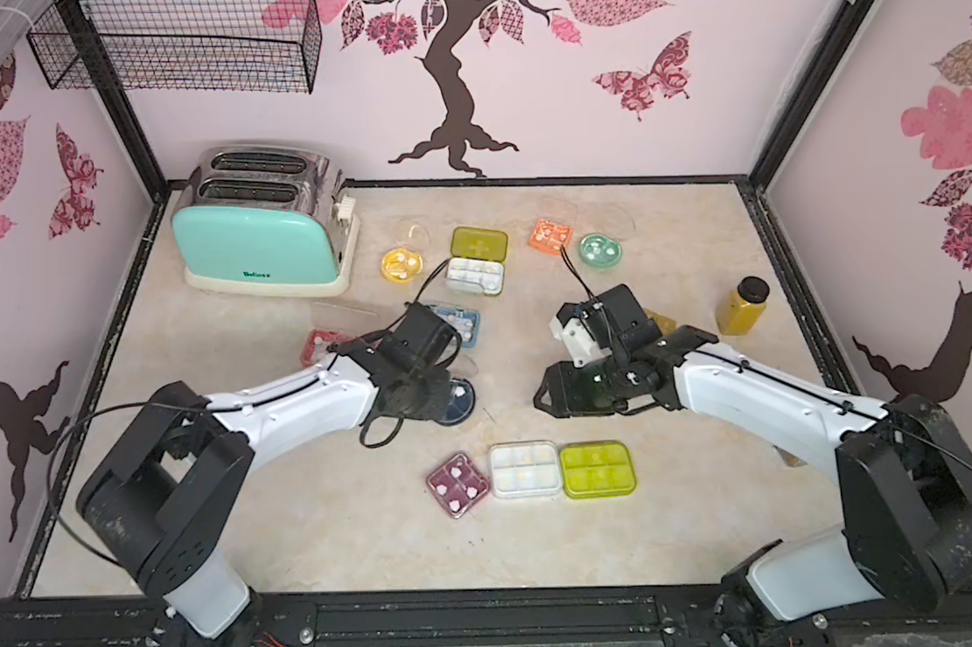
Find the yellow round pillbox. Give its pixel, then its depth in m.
(402, 266), 1.096 m
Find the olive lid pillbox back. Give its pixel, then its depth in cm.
(476, 263), 110.3 cm
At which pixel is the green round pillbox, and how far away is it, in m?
(597, 250), 1.127 m
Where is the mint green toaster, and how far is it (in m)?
(265, 221), 0.978 m
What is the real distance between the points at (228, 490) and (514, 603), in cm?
48.4
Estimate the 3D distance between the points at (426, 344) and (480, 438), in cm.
26.0
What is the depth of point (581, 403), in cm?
78.5
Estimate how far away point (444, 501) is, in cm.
84.8
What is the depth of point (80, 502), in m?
0.471
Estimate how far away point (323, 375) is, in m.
0.590
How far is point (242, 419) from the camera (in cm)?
49.4
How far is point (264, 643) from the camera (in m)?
0.734
